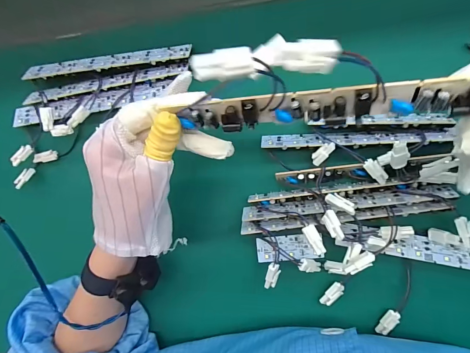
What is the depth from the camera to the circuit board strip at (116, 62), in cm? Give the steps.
Opposite edges: (23, 73), (191, 51)
Physical size across the view ≈ 18.1 cm
Size in the image = √((191 − 23)² + (73 − 51)²) = 169 px
Focal length ≈ 300 px
Distance = focal length × physical size / size in the image = 300 × 18.1 / 169 = 32.1 cm
